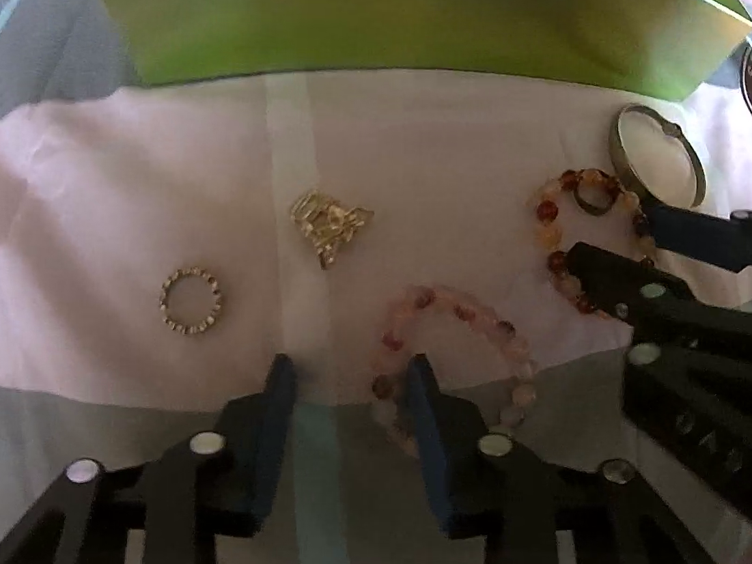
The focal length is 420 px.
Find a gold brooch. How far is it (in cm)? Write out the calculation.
Position in the image: (331, 225)
Opposite edges: (299, 199), (350, 243)
Span in the image = √((350 − 299)² + (243 − 199)²) = 67 px
True span ≈ 2.3 cm
Depth = focal length × true span ÷ span in the image = 420 × 2.3 ÷ 67 = 14.4 cm
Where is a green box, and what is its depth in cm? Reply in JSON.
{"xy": [416, 9], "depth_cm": 12.8}
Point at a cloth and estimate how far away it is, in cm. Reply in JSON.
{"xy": [74, 207], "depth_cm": 13.6}
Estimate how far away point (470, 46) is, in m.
0.146
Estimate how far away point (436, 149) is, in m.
0.148
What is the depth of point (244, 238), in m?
0.136
